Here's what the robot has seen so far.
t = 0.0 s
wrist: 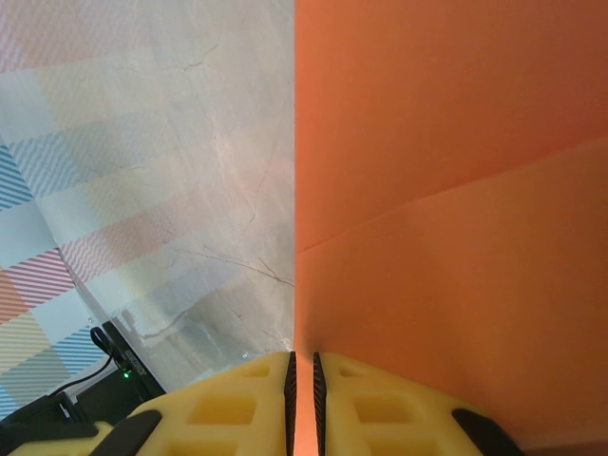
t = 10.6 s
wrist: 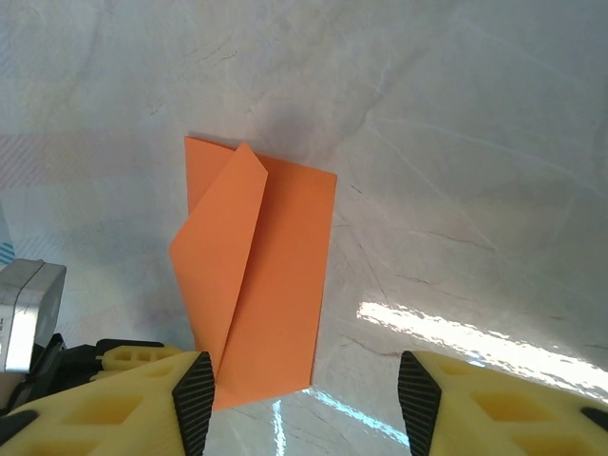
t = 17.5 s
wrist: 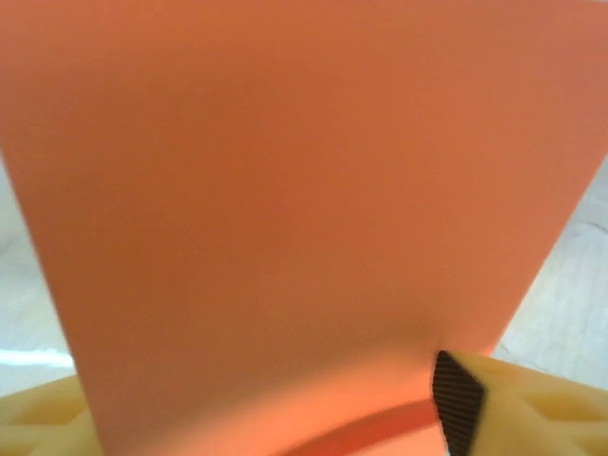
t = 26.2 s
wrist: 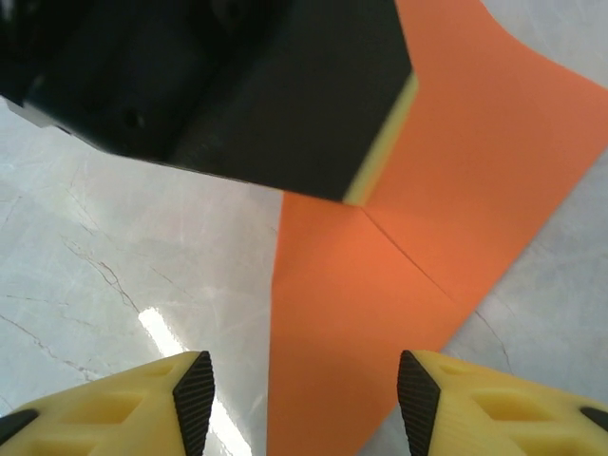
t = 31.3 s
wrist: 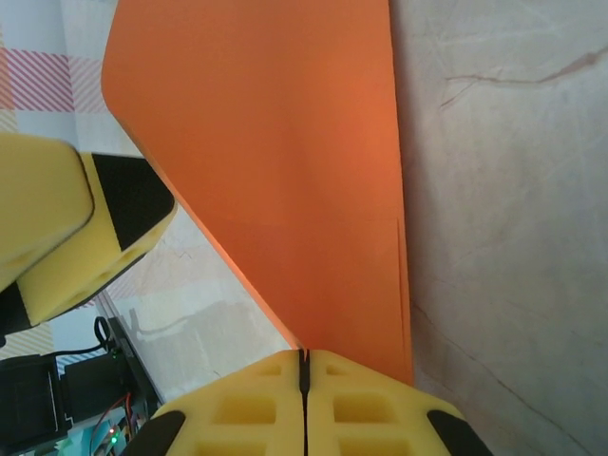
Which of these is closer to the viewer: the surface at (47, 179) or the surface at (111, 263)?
surface at (47, 179)
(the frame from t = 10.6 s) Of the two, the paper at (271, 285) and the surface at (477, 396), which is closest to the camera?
surface at (477, 396)
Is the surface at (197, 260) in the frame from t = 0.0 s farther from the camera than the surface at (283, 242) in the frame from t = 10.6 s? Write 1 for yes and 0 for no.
0
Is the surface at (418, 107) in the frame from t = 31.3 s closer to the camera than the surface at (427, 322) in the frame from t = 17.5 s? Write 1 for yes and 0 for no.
1
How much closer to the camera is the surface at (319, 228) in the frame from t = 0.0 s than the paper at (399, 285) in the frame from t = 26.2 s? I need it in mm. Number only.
59
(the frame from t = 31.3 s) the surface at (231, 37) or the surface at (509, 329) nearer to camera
surface at (509, 329)
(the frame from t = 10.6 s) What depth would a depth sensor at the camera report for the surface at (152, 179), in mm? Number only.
226
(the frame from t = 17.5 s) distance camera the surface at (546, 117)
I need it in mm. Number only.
97
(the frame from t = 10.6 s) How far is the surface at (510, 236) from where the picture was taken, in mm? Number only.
100
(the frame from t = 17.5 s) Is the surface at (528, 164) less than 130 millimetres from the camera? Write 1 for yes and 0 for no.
1
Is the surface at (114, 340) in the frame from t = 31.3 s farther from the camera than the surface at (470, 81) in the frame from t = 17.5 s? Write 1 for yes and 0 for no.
1
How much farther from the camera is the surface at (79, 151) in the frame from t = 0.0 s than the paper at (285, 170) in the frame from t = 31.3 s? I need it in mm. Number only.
99
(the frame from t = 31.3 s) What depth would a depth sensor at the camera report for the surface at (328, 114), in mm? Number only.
94
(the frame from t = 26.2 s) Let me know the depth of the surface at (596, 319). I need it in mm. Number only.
117
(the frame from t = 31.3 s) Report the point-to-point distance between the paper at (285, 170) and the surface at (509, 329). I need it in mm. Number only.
62
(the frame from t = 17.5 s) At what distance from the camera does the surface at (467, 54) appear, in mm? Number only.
83
